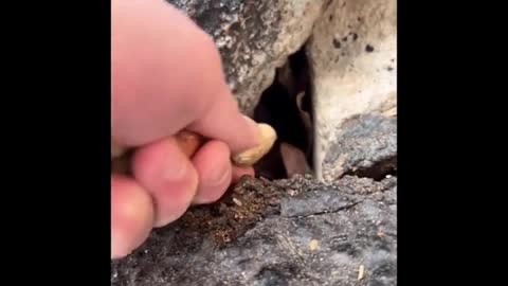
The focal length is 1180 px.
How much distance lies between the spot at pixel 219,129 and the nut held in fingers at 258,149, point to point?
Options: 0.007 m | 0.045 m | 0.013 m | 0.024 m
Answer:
0.045 m
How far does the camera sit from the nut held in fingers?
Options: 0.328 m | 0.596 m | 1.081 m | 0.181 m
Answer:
0.596 m
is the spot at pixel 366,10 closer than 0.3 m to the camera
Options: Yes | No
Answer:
No
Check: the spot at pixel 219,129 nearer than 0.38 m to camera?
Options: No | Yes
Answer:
No
